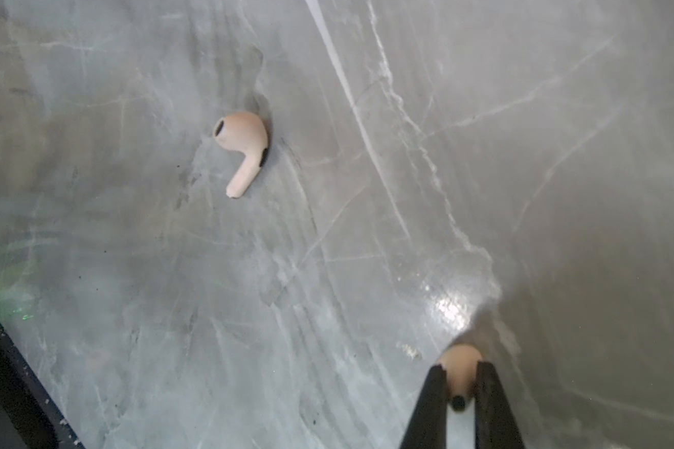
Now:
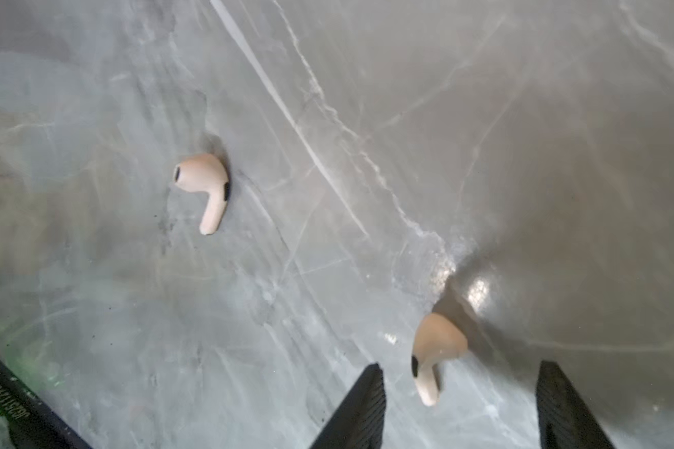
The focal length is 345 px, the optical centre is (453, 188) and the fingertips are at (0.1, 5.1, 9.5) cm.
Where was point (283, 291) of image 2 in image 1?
[301, 274]
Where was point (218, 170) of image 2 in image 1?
[260, 133]
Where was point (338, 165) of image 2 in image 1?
[392, 156]
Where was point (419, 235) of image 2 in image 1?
[466, 248]
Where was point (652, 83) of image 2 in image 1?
out of view
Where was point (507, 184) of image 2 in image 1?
[576, 215]
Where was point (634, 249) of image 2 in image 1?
out of view
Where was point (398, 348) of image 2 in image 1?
[417, 363]
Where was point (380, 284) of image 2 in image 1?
[410, 290]
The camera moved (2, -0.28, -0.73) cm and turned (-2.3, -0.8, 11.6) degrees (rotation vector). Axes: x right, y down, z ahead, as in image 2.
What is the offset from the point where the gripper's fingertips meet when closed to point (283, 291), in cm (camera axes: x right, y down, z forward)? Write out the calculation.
Same point in image 1: (301, 274)
Lens distortion: small
Corrected for the turn = (301, 274) rotated by (2.3, 0.8, -11.6) degrees = (327, 287)
Disparity in x = 327 - 283 = 44 px
Pixels from centre = 327 - 453 = -126 px
Depth = (focal length * move right - pixels from centre * move ahead) / disparity = (345 * 2 - (-126) * (-0.73)) / 44 = (690 - 91.98) / 44 = 598.02 / 44 = 13.6 cm
Right of the camera ~ -6.7 cm
Down from the camera ~ 3.8 cm
Offset = (right, down, depth) - fingertips = (-6.7, 3.8, 13.6) - (0.1, 5.1, 9.5) = (-6.8, -1.3, 4.1) cm
Between the fingers? no
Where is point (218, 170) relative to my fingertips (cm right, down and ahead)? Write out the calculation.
Same point in image 1: (260, 133)
Lens distortion: small
Corrected for the turn = (260, 133) rotated by (2.3, 0.8, -11.6) degrees = (257, 159)
Disparity in x = 257 - 218 = 39 px
Pixels from centre = 257 - 453 = -196 px
Depth = (focal length * move right - pixels from centre * move ahead) / disparity = (345 * 2 - (-196) * (-0.73)) / 39 = (690 - 143.08) / 39 = 546.92 / 39 = 14.0 cm
Right of the camera = (x - centre x) * depth / focal length = (218 - 453) * 14.0 / 345 = -9.5 cm
Down from the camera = (y - centre y) * depth / focal length = (170 - 188) * 14.0 / 345 = -0.7 cm
Offset = (right, down, depth) - fingertips = (-9.5, -0.7, 14.0) - (0.1, 5.1, 9.5) = (-9.6, -5.8, 4.5) cm
Between the fingers? no
